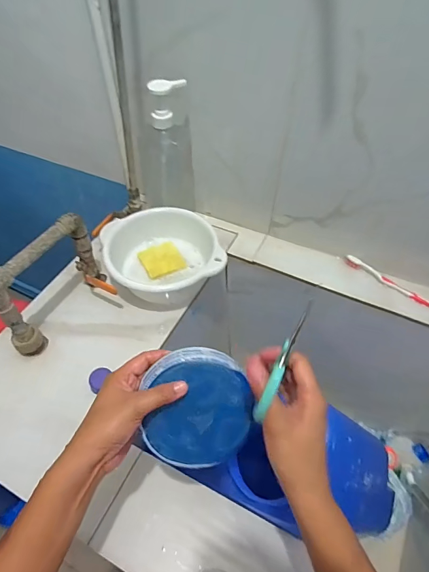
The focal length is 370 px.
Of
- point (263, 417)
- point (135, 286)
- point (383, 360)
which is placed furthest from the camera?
point (383, 360)

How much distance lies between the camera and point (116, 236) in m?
0.68

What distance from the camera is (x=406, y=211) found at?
0.61 metres

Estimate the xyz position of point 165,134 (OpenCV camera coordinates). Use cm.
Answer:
(-8.7, -25.9, 65.3)

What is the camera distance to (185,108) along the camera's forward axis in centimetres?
68.1

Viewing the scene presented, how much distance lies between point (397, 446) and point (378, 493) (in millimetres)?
359

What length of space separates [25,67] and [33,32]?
0.297 ft

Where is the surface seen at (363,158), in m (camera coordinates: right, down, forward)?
(0.228, -0.194, 0.601)

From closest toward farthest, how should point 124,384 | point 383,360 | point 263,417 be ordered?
point 263,417 < point 124,384 < point 383,360

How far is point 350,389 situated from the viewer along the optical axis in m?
0.81

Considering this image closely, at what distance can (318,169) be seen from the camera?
0.65 metres

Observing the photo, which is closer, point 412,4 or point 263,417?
point 263,417

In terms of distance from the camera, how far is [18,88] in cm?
98.0

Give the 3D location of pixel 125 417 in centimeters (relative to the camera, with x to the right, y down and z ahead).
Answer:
(-8.4, 12.3, 32.8)

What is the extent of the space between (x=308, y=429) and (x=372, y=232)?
0.47 metres

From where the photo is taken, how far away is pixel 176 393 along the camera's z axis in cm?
34.8

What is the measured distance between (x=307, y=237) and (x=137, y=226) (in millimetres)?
337

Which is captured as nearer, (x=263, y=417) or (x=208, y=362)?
(x=263, y=417)

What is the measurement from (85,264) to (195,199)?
288mm

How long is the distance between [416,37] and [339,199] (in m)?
0.24

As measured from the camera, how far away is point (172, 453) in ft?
1.19

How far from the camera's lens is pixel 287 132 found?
627mm

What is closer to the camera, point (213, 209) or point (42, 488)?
point (42, 488)
